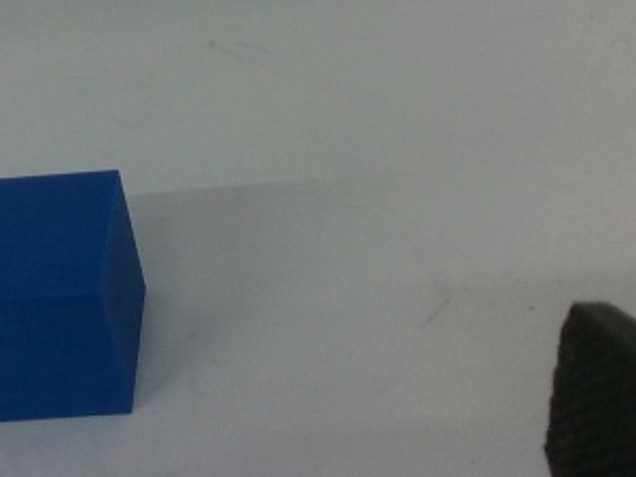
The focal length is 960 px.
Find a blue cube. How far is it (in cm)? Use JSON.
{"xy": [34, 261], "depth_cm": 25.7}
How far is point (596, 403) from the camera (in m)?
0.106
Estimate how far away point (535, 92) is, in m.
0.381
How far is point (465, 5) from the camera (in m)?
0.444
